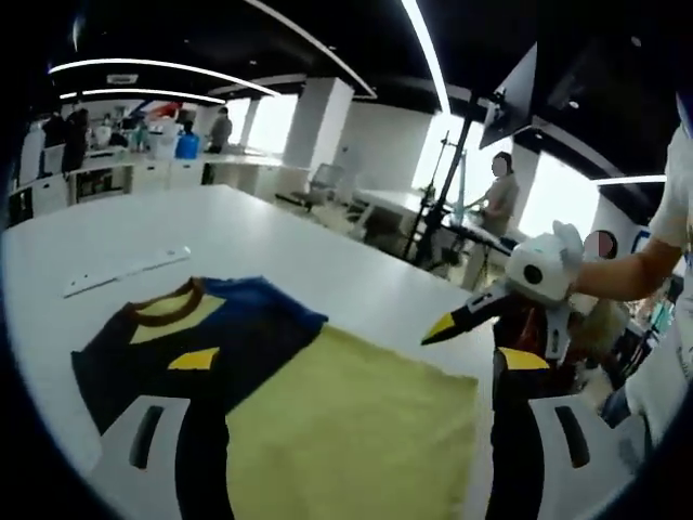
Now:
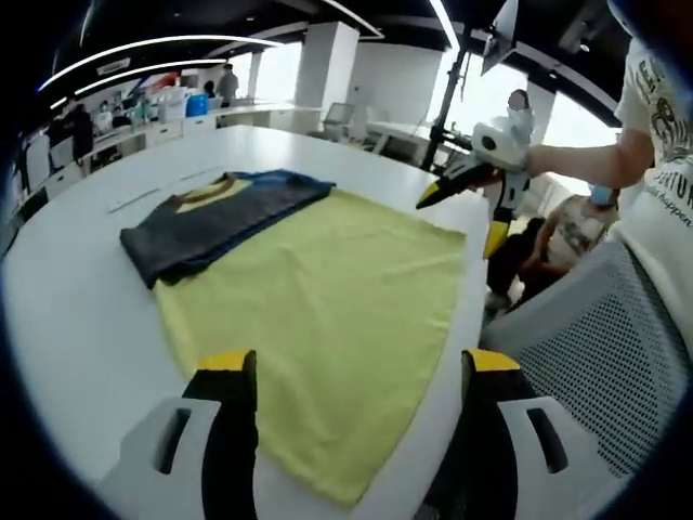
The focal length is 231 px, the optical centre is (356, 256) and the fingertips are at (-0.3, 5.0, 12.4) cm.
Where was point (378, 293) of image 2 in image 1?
[386, 495]
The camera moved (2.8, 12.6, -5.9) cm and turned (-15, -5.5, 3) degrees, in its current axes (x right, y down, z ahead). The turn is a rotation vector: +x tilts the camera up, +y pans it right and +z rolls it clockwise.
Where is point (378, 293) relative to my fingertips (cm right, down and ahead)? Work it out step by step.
Match in image 1: (386, 495)
Lens distortion: too large to triangulate
Depth by eye: about 21.8 cm
Right of the camera = (x - centre x) * depth / focal length = (378 - 356) * 21.8 / 231 = 2.1 cm
Down from the camera = (y - centre y) * depth / focal length = (293 - 256) * 21.8 / 231 = 3.5 cm
Offset = (right, down, depth) - fingertips = (2.1, 3.5, 21.8) - (-0.3, 5.0, 12.4) = (2.4, -1.5, 9.4) cm
Between the fingers? no
